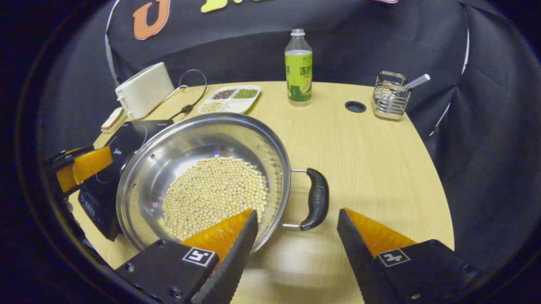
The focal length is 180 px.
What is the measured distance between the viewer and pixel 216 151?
0.316 m

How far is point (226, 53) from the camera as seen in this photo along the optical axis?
22.32 inches

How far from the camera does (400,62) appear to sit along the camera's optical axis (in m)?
0.436

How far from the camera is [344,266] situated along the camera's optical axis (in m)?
0.160

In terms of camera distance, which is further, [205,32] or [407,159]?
[205,32]

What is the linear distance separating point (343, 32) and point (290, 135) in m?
0.476

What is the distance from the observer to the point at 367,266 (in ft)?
0.213

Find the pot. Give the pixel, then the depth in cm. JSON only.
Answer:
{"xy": [198, 144], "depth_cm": 31.2}

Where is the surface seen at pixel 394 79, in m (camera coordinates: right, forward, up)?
(0.311, 0.329, 0.214)

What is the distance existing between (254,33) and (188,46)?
0.295 meters

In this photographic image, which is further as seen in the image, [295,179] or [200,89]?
[200,89]

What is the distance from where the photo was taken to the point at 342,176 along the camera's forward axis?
260mm

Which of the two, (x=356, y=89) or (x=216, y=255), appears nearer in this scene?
(x=216, y=255)

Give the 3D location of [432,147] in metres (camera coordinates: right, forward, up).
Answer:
(0.844, 0.622, 0.015)

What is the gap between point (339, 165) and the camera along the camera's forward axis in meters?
0.276

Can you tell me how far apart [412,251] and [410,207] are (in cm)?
19.8

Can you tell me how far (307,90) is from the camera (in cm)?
39.0

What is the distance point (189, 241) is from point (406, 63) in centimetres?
79.5
